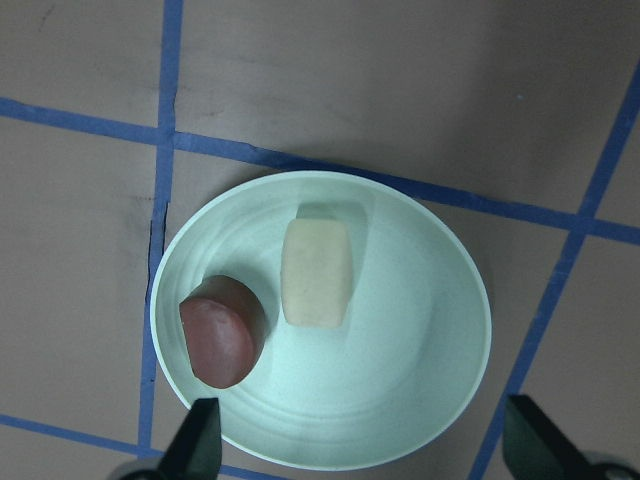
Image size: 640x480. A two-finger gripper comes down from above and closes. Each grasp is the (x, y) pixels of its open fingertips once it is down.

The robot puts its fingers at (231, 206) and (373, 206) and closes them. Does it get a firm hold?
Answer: No

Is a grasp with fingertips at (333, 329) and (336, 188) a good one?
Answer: Yes

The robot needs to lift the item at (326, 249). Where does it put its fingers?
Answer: [[269, 259], [370, 265]]

